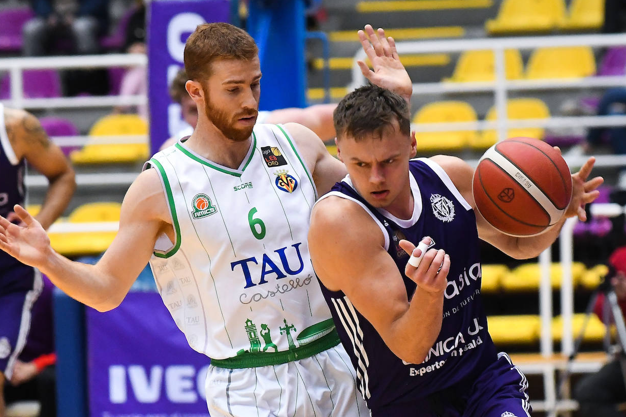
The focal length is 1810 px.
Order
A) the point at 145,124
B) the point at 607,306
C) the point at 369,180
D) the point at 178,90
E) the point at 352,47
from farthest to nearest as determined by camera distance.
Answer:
the point at 352,47
the point at 145,124
the point at 607,306
the point at 178,90
the point at 369,180

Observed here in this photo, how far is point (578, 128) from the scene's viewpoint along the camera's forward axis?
18.6 meters

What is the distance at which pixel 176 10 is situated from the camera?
11325 millimetres

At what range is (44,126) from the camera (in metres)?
19.5

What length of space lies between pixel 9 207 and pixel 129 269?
143 inches

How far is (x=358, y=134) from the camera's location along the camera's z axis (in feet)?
18.3

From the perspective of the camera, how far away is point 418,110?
20.6m

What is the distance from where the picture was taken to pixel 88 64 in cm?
1568

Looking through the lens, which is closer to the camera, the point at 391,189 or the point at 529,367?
the point at 391,189

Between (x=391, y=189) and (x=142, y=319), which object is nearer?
(x=391, y=189)

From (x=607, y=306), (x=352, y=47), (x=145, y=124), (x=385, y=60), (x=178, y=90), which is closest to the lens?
(x=385, y=60)

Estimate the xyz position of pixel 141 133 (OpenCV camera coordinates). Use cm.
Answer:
(-178, -78, 1880)

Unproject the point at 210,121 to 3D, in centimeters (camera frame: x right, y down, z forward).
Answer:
(-36, -30, 632)

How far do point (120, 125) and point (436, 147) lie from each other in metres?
3.43

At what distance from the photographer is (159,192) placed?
6.17 metres

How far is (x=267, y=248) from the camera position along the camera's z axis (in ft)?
20.6

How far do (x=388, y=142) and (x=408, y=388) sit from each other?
36.0 inches

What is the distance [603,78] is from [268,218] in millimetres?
10278

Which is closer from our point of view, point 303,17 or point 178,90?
point 178,90

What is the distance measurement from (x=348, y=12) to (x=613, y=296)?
1237 cm

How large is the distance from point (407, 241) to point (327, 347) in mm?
1129

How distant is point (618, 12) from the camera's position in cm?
1952

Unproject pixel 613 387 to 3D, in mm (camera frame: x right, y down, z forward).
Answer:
(2010, 1198, 12151)
